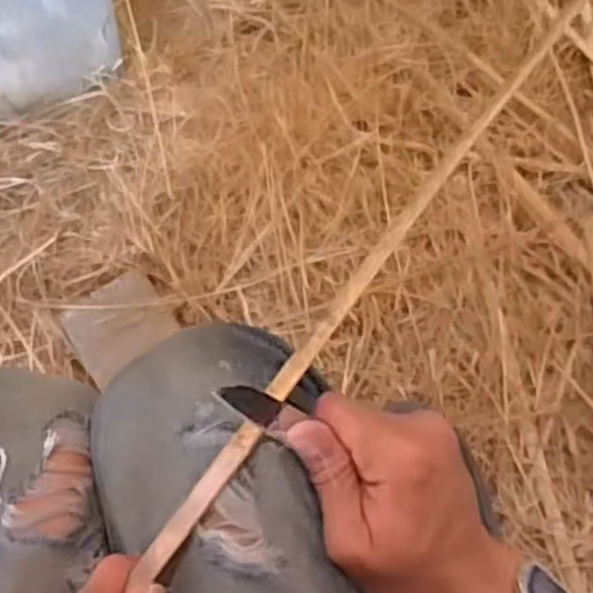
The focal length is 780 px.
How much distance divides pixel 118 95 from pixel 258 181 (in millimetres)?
229

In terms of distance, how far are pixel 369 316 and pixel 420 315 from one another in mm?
56

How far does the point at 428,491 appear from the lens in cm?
37.4

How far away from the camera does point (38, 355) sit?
800 mm

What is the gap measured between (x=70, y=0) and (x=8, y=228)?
0.262 meters

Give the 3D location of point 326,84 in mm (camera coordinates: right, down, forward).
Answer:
(35, -254, 938)

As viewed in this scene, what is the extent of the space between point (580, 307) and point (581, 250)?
0.203 ft

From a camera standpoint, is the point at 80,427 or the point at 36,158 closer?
the point at 80,427

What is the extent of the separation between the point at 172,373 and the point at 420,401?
1.708 ft

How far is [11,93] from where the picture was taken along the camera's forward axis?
90.5cm

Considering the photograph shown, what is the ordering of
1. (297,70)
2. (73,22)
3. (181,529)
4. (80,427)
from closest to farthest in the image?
1. (181,529)
2. (80,427)
3. (73,22)
4. (297,70)

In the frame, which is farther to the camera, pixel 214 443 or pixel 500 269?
pixel 500 269

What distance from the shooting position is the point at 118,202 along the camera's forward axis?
877mm

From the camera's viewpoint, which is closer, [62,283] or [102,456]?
[102,456]

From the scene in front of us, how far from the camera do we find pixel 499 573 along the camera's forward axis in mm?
397

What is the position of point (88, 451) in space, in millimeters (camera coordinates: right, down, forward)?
(-111, 83, 411)

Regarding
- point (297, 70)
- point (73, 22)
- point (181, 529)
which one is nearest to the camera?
point (181, 529)

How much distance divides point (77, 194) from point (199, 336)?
1.830ft

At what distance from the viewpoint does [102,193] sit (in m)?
0.907

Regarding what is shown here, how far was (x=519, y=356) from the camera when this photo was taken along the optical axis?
2.842 ft

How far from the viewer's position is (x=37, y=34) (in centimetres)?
85.3

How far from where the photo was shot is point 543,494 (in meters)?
0.834

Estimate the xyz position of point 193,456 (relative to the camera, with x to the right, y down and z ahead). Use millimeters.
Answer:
(-50, 77, 376)
